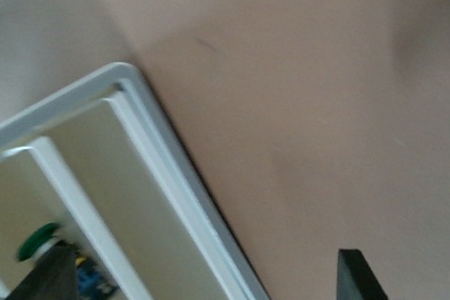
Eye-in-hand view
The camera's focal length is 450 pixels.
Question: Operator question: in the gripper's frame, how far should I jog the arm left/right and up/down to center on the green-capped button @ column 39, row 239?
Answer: 14.1 cm to the left / 5.7 cm down

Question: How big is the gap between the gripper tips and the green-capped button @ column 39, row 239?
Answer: About 22.9 cm

